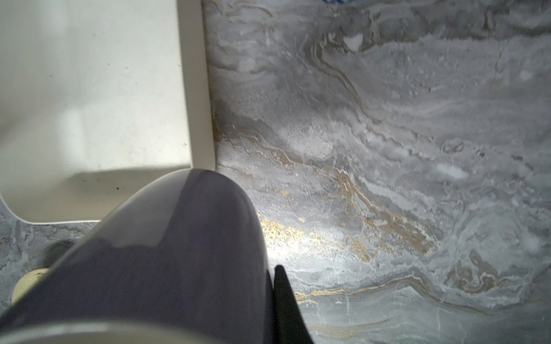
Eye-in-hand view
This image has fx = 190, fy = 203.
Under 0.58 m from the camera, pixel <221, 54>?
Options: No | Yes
Yes
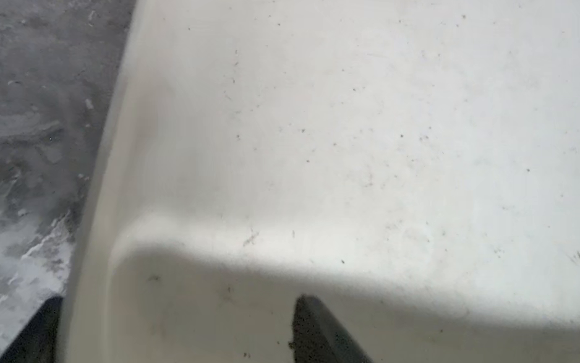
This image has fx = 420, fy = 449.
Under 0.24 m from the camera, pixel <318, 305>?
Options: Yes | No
Yes
